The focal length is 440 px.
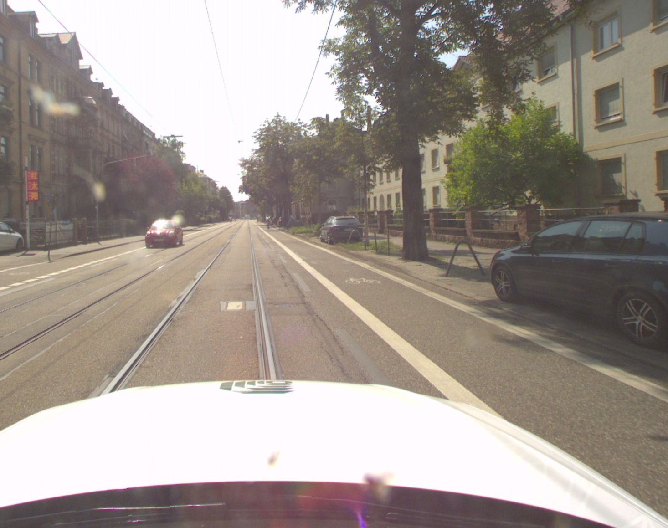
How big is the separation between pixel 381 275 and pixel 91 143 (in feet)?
122

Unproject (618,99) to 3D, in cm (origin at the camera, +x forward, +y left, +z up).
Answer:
(2014, -1135, 680)

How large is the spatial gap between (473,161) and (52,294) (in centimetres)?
1891

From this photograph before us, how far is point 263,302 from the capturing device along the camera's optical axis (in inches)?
307

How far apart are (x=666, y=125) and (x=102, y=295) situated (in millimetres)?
19864

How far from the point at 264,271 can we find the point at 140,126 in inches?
2489

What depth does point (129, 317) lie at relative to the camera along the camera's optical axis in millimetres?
6388

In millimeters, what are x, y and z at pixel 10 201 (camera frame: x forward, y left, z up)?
(27365, 22983, 4235)

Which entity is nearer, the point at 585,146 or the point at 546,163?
the point at 546,163

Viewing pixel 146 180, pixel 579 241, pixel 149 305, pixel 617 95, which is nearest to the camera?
pixel 579 241

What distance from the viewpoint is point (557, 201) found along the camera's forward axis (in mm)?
22393

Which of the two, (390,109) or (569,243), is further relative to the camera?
(390,109)

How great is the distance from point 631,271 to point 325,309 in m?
3.85

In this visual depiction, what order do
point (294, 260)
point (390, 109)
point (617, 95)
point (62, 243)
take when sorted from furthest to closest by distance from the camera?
point (62, 243) → point (617, 95) → point (294, 260) → point (390, 109)

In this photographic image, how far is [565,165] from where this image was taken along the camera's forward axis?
2138 centimetres

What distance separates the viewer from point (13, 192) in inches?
1086

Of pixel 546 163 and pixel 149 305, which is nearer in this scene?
pixel 149 305

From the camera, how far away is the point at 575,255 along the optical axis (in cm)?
674

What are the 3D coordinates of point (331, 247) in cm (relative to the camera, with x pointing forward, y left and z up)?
(2226, 35, 84)

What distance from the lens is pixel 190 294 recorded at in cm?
838

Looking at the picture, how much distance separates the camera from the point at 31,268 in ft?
44.2

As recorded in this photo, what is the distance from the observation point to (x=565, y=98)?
22646 millimetres

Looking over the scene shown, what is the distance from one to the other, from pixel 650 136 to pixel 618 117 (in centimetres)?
194
